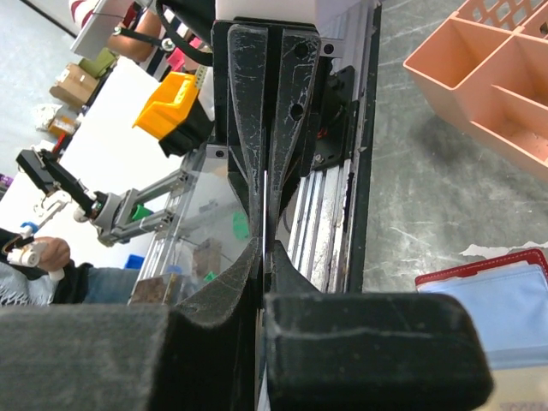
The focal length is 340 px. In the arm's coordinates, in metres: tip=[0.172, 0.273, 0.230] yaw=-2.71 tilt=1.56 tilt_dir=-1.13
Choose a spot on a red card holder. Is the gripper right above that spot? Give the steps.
Red card holder: at (533, 256)
Going straight down, the gripper lands at: (455, 346)
Offset right in the picture ≈ 0.081 m
Offset up in the picture ≈ 0.052 m
Picture right, in the arm's axes = (cos(yaw), sin(yaw)) = (cos(-2.71), sin(-2.71)) = (-0.908, -0.418)
Picture up, in the arm's axes = (-sin(yaw), cos(yaw)) = (0.418, -0.908)
Move = offset right × picture right + offset up × picture up = 0.081 × (-0.908, -0.418) + 0.052 × (0.418, -0.908) = (-0.052, -0.081) m
Target = tip + move = (0.172, 0.273) + (-0.052, -0.081) = (0.120, 0.192) m
Length of the move = √((-0.052)² + (-0.081)²) = 0.096 m
Lined up (within 0.02 m)? 0.096 ≥ 0.02, so no
